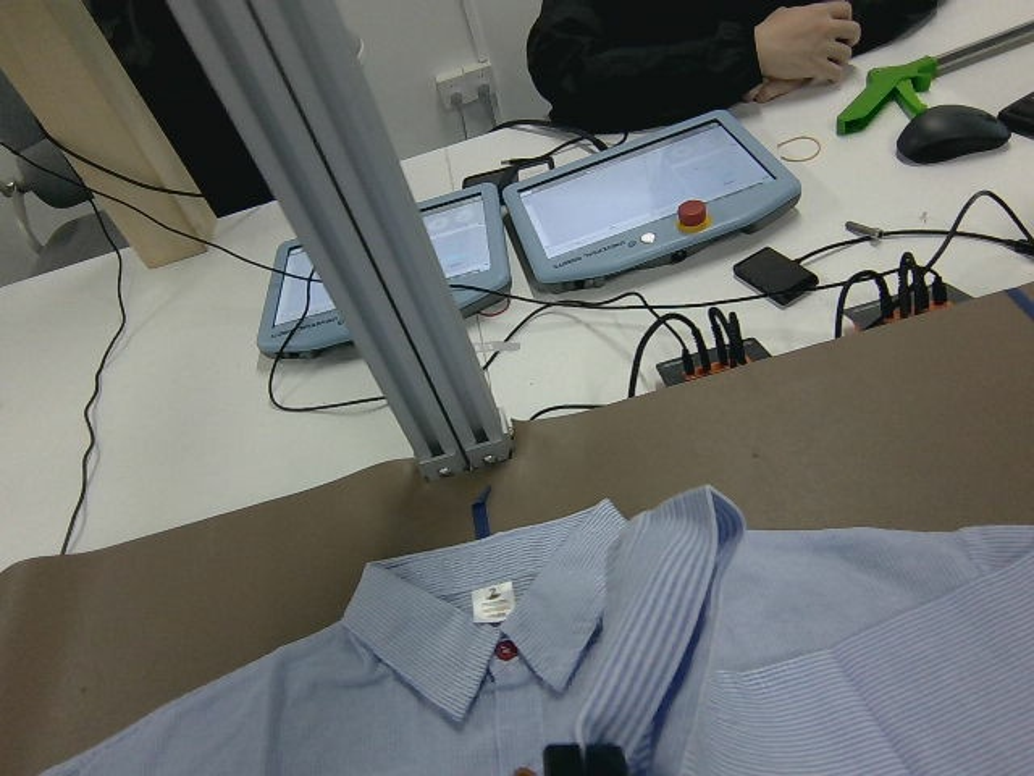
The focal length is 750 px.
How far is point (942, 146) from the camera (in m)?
0.805
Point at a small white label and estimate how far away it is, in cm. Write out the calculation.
Position in the image: (493, 602)
Endpoints: (471, 607), (514, 600)
Apparent span = √((514 - 471)² + (607 - 600)²) = 44 px
True span ≈ 2.7 cm
Depth = focal length × true span / apparent span = 750 × 2.7 / 44 = 46.0 cm
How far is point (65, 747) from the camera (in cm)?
45.6
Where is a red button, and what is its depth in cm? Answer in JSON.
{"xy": [504, 650], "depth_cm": 43.0}
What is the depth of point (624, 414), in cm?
53.3
